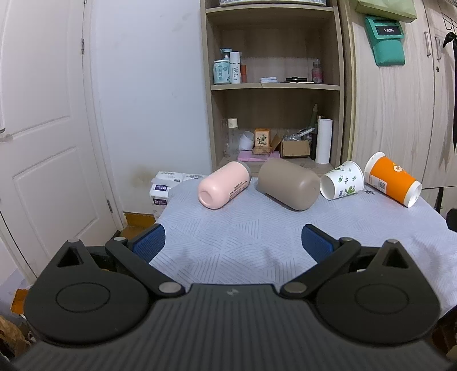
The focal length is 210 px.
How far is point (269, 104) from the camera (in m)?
0.946
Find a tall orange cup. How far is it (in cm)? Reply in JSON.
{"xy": [383, 174], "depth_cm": 37.7}
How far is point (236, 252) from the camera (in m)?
0.283
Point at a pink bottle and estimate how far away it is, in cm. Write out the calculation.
Location: (218, 188)
Edges: (214, 171), (233, 197)
Size in pixels = sqrt((233 - 214)^2 + (197 - 171)^2) = 32 px
Actual size ≈ 5.9 cm
Depth = focal length * actual size / size in pixels = 210 * 5.9 / 32 = 38.7 cm
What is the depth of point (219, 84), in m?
0.707
